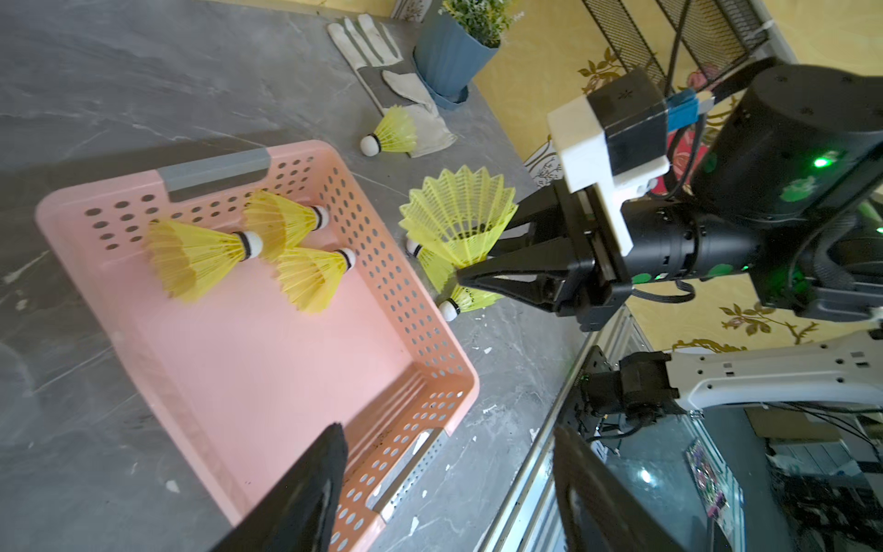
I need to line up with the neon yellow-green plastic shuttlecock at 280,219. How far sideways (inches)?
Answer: left by 6.1 in
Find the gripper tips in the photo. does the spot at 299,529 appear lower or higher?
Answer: lower
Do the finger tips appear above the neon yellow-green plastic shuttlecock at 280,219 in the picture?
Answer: no
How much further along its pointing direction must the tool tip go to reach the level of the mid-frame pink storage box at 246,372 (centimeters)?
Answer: about 14.5 cm
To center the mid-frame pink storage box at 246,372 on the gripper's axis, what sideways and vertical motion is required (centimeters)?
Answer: left by 17.8 cm and down by 11.7 cm
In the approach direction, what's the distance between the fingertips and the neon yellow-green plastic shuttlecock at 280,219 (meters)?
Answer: about 0.218 m
